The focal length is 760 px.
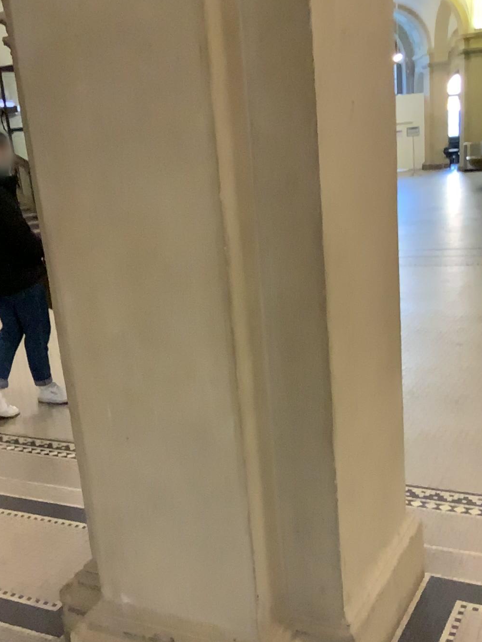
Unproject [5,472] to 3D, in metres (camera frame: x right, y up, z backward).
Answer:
(-1.22, -0.78, -3.92)

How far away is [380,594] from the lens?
234cm

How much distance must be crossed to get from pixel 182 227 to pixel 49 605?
164cm

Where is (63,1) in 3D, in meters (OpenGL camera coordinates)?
(-0.42, 0.75, -1.85)

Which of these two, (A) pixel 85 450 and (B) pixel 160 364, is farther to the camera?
(A) pixel 85 450

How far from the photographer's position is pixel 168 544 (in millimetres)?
2118

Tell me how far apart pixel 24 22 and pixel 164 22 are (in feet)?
1.34

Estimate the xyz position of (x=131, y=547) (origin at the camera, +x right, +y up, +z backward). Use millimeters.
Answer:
(-319, -662, -2194)

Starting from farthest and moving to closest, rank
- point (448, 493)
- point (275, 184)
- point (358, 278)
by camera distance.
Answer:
point (448, 493), point (358, 278), point (275, 184)

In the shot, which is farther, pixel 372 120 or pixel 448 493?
pixel 448 493

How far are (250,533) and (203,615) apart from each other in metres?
0.32

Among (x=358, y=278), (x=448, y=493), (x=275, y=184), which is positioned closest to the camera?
(x=275, y=184)

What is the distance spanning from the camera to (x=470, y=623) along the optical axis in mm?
2403

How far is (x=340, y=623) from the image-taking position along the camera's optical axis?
6.94ft

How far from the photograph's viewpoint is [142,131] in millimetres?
1832

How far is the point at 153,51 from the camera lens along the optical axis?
1.77m

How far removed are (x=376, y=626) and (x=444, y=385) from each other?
256 centimetres

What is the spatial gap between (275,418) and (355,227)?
56 cm

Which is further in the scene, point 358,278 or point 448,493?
point 448,493

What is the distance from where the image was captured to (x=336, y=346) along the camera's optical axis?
2009 mm

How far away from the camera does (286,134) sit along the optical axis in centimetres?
187

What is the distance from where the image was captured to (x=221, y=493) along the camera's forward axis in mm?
1993

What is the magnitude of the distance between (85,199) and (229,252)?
1.34 feet
